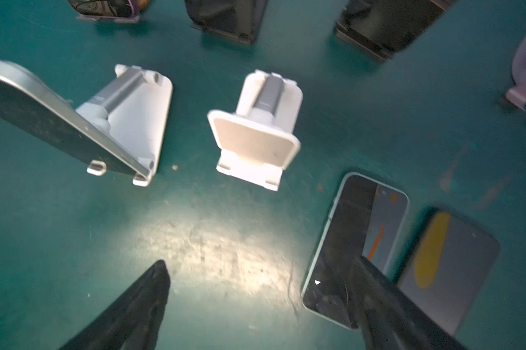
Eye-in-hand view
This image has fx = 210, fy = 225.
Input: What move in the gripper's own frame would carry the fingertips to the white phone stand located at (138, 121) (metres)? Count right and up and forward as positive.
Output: (-0.131, 0.022, 0.164)
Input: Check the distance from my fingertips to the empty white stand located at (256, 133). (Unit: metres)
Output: 0.082
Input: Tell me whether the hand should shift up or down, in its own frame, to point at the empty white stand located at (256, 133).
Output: up
